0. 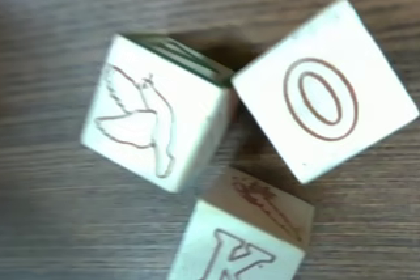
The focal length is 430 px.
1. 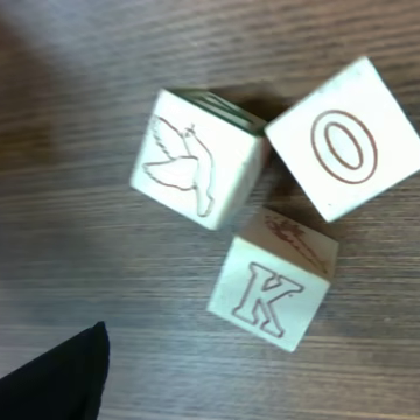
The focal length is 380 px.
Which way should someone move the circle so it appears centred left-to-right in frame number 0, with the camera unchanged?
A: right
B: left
B
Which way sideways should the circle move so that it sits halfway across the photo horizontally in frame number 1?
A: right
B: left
B
